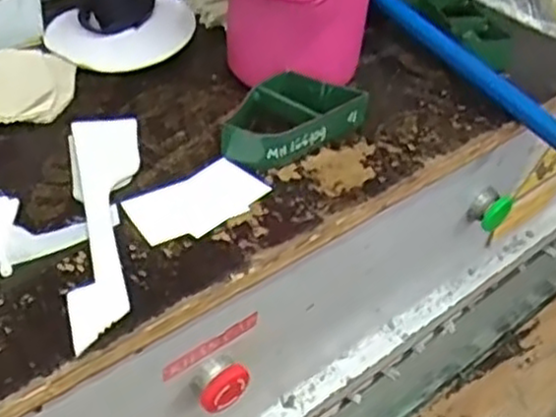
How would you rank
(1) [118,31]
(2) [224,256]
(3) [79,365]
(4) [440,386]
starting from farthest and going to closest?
(4) [440,386]
(1) [118,31]
(2) [224,256]
(3) [79,365]

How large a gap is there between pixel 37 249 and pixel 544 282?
0.658 metres

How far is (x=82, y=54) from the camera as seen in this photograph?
2.132 ft

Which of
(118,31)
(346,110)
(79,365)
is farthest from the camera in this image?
(118,31)

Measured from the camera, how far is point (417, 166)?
580mm

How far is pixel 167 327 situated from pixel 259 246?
3.44 inches

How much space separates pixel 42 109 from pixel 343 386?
14.13 inches

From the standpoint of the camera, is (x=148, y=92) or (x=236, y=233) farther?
(x=148, y=92)

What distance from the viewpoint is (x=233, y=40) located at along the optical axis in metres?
0.633

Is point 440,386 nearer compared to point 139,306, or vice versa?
point 139,306

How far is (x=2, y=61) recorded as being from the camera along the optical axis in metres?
0.615

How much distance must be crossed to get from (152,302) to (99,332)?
37 millimetres

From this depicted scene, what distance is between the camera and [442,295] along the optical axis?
2.557ft

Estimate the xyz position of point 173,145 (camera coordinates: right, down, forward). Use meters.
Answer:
(-0.081, -0.049, 0.569)

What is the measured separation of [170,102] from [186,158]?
7.7 cm

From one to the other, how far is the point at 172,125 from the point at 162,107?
1.01 inches

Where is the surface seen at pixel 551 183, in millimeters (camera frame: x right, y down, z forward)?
(322, -30, 872)

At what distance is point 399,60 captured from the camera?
2.328 feet

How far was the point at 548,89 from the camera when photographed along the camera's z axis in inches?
28.27

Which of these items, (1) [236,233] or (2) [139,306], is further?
(1) [236,233]

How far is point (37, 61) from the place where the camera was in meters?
0.625

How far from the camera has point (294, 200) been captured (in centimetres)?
53.3

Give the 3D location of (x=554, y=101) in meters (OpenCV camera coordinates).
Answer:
(0.272, -0.105, 0.729)
